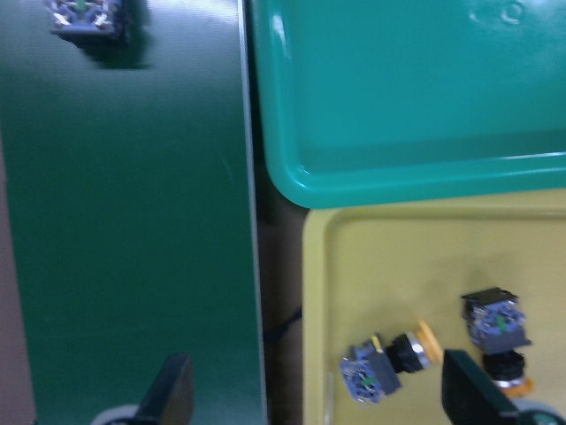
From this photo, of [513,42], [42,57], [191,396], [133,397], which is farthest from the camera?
[513,42]

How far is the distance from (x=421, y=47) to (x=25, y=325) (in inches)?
12.90

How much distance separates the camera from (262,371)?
26.2 centimetres

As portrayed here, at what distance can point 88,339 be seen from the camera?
0.254 metres

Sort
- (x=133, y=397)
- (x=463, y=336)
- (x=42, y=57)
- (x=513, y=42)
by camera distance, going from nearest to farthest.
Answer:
(x=42, y=57) → (x=133, y=397) → (x=513, y=42) → (x=463, y=336)

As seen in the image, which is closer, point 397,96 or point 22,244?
point 22,244

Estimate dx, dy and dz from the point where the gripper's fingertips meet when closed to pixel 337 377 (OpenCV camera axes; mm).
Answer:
(29, 78, 175)

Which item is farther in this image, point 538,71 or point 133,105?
point 538,71

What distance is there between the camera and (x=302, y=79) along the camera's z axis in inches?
11.88

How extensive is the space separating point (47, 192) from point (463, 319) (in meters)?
0.313

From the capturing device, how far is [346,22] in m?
0.298

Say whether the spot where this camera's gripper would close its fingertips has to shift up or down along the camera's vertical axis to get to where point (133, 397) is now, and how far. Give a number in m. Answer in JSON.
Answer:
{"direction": "down", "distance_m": 0.060}

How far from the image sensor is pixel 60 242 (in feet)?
0.808

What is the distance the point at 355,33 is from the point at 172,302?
0.227m

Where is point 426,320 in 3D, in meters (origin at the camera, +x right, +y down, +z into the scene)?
(0.111, 0.089, 0.329)

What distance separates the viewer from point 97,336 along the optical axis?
254 millimetres

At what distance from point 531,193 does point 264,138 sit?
194 millimetres

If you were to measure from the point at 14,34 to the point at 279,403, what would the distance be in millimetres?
319

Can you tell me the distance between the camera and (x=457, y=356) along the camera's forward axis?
13.8 cm

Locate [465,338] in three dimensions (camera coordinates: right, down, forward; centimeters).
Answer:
(14.4, 10.4, 33.0)

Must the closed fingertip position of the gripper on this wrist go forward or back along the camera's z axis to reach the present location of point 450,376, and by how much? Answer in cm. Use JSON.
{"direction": "back", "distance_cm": 2.2}

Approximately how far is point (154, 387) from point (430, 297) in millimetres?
257

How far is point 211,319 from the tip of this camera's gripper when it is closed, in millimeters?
111

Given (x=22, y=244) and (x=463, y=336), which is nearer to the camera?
(x=22, y=244)

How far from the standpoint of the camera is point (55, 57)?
232mm

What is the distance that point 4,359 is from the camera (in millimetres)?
333

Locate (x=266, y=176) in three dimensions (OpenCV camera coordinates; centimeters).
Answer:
(-1.7, -2.5, 31.3)
